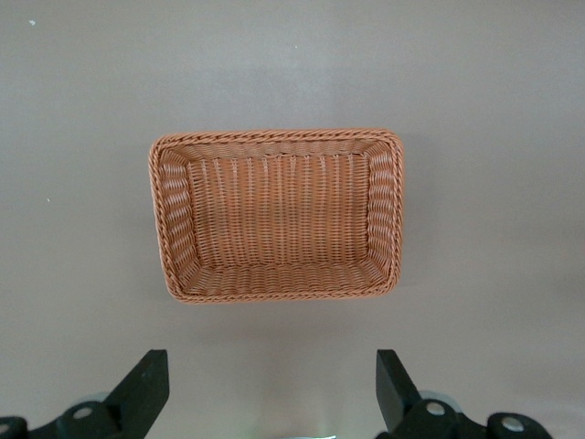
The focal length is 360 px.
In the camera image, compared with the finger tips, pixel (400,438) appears lower.
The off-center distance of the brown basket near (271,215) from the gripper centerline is 3 centimetres to the left.
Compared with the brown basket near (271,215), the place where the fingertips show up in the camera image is lower.
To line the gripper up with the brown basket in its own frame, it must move 4 centimetres up.
